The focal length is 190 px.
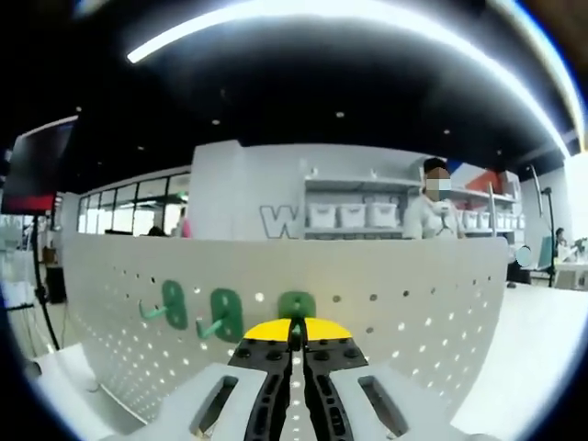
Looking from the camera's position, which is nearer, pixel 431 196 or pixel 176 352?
pixel 176 352

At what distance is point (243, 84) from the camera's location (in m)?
1.67

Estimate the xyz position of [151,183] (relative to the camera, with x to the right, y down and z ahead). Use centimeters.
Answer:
(-322.3, -97.1, 332.6)

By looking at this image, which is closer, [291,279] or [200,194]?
[291,279]

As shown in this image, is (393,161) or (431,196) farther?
(393,161)

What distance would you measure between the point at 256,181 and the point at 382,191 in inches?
70.55

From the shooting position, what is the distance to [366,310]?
0.12 metres

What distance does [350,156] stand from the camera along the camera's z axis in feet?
8.72

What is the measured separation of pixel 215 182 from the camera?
256.4 centimetres

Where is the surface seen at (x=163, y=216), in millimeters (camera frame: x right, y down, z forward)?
(-2688, -219, 3227)

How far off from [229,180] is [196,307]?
106.07 inches

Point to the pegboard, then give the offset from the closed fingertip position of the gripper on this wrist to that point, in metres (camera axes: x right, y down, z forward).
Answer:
(413, 303), offset (0.074, 0.001, -0.011)

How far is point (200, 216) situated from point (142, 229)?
6.997ft

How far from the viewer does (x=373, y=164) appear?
2615 mm

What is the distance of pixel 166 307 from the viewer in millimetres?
131

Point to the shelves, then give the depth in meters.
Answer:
(358, 185), 2.237 meters

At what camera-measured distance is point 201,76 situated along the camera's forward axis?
4.790ft

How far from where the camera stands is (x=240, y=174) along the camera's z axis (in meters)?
2.69

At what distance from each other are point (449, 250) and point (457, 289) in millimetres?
36
